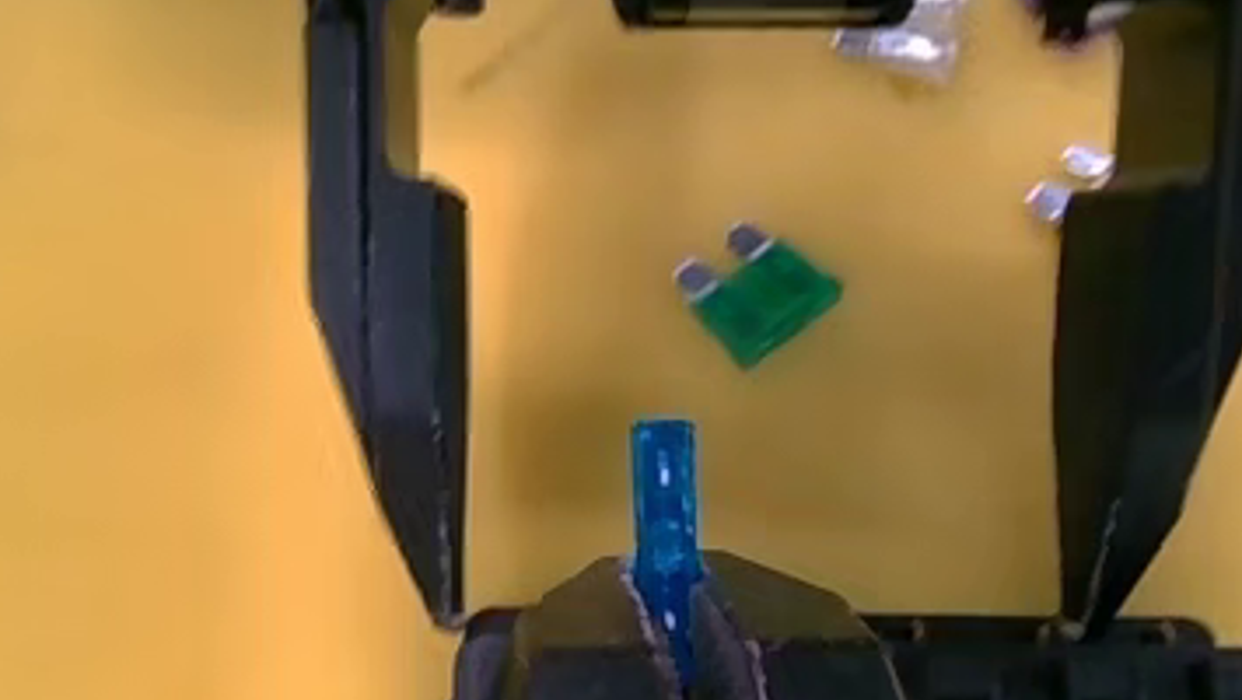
Question: Would a 4 cm slot accommodate the green fuse @ <757, 306> widthwise?
Options: No | Yes
Answer: Yes

Question: Which is farther out, the green fuse @ <757, 306> or the blue fuse @ <659, 512>?
Options: the green fuse | the blue fuse
Answer: the green fuse

